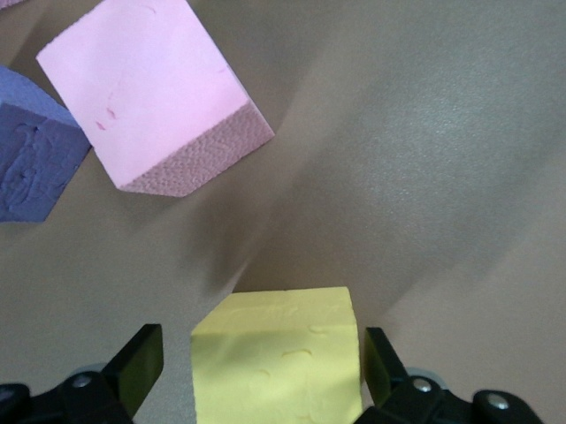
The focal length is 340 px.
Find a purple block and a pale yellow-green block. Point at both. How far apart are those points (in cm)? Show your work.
Purple block: pixel (44, 146), depth ≈ 16.6 cm
Pale yellow-green block: pixel (276, 353), depth ≈ 12.4 cm
Difference across the image ≈ 14.2 cm
Depth difference = 16.6 - 12.4 = 4.2 cm
Distance = √(difference across the image² + depth difference²) = √(14.2² + 4.2²) = 14.8 cm
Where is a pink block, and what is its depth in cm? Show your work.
Location: (165, 115)
Edges: (87, 136), (217, 49)
Apparent size = √((217 - 87)² + (136 - 49)²) = 156 px
Physical size ≈ 5.9 cm
Distance from the camera = focal length · physical size / apparent size = 340 · 5.9 / 156 = 12.9 cm
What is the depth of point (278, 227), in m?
0.183
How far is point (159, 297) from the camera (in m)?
0.191
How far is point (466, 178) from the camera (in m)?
0.173
